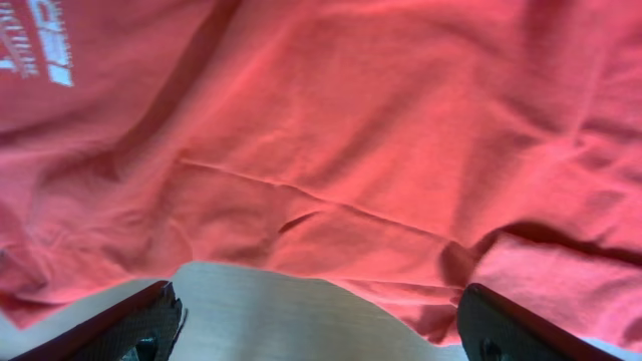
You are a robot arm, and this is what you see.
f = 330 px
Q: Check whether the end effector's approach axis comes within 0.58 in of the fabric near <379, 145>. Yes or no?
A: no
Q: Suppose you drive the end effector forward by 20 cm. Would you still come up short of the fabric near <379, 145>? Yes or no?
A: no
